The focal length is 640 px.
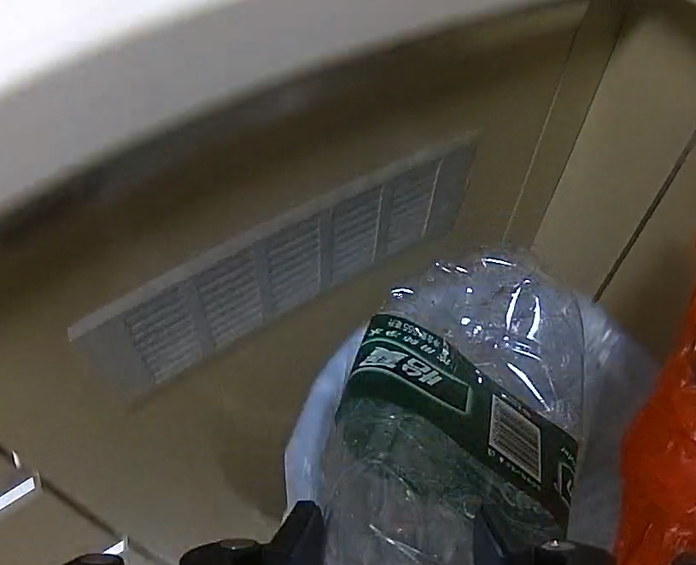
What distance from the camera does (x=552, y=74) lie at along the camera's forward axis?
0.327 meters

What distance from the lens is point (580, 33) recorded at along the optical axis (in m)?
0.310

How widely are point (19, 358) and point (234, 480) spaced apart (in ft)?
0.895

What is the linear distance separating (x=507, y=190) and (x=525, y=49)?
12.4 centimetres

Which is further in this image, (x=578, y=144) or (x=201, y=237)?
(x=578, y=144)

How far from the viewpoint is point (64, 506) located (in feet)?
1.200

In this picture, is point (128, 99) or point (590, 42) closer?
point (128, 99)

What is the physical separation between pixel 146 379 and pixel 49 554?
199mm

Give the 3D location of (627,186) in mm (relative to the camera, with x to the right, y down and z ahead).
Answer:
(179, -67, 384)

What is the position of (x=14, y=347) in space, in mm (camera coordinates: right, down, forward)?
(-142, 23, 244)

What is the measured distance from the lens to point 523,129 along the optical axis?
1.170 feet

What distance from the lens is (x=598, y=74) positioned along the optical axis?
0.353 meters

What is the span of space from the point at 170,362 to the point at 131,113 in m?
0.180

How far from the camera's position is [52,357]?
0.868ft

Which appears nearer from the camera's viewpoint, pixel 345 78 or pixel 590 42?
pixel 345 78

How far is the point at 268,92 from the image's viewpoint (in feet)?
0.757

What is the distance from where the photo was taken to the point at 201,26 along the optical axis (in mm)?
166

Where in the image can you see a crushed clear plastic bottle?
[460,421]
